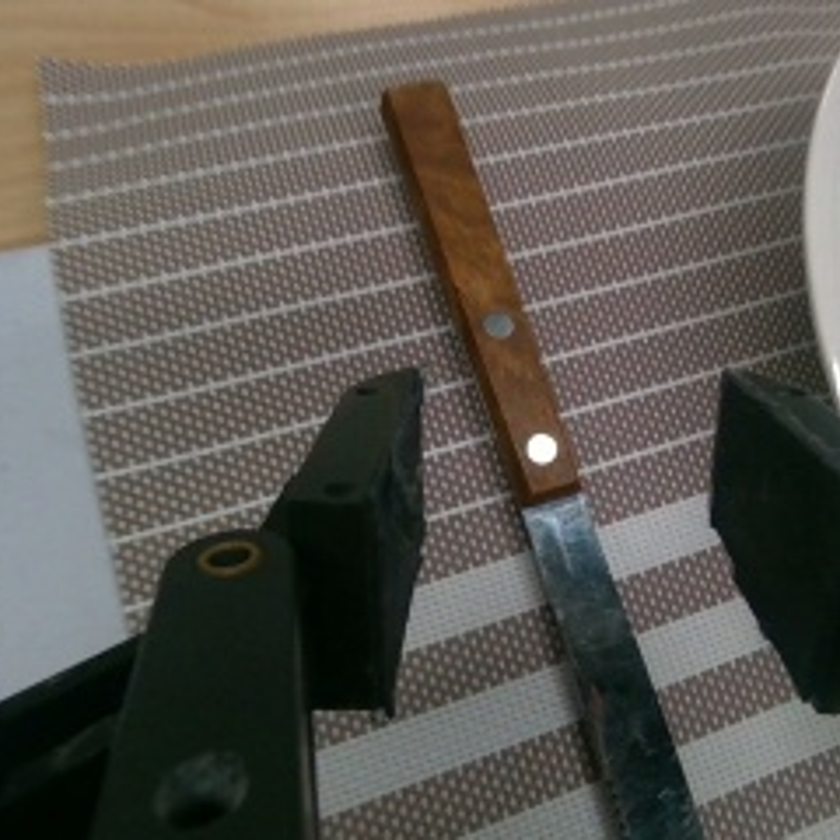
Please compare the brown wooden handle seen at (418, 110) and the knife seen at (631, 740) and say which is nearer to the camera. The knife, by the look of it.
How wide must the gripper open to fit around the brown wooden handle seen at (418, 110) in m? Close to 0.014 m.
